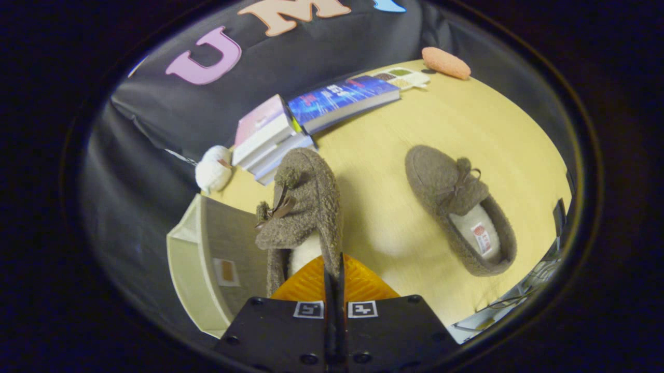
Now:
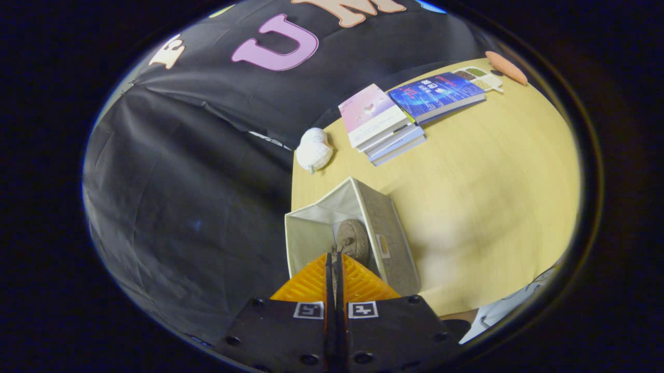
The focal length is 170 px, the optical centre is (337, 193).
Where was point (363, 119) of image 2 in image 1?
[251, 132]
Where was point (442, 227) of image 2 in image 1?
hidden
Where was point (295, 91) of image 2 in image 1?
[209, 106]
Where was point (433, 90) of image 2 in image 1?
[335, 94]
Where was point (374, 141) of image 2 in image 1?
[256, 156]
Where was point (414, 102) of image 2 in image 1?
[307, 109]
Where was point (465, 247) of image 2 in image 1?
hidden
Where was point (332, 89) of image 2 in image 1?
[244, 104]
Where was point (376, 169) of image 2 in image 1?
[265, 189]
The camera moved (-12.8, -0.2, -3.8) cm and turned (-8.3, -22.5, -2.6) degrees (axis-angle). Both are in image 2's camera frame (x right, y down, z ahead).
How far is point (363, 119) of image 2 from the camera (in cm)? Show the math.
In image 1: (251, 132)
Lens distortion: too large to triangulate
Estimated depth ≈ 42.0 cm
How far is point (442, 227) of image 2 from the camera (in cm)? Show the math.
In image 1: hidden, so can't triangulate
Estimated depth ≈ 29.9 cm
